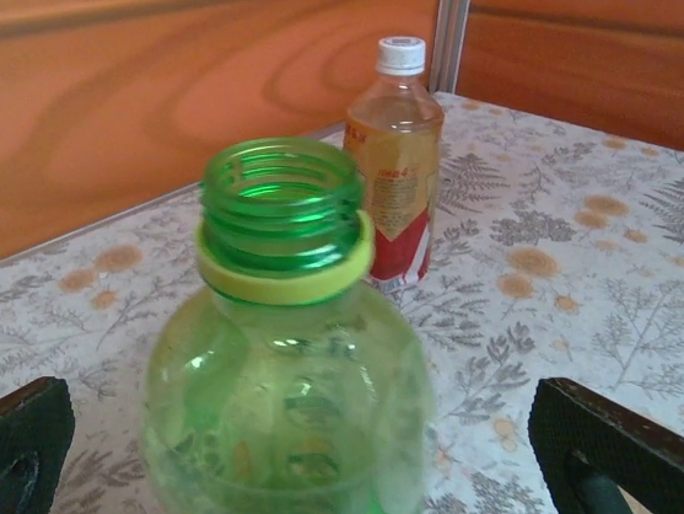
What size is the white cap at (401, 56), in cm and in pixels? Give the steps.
Real size ≈ 2.9 cm
Edge pixels: (378, 56), (425, 56)
Size in pixels = 425 - 378 = 47 px
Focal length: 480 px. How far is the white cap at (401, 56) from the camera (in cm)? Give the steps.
Depth = focal length × real size / size in pixels = 480 × 2.9 / 47 = 29.6 cm
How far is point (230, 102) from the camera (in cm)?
58.0
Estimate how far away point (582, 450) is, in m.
0.08
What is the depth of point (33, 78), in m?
0.42
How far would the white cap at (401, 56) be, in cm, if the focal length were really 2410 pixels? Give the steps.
Depth = focal length × real size / size in pixels = 2410 × 2.9 / 47 = 148.7 cm
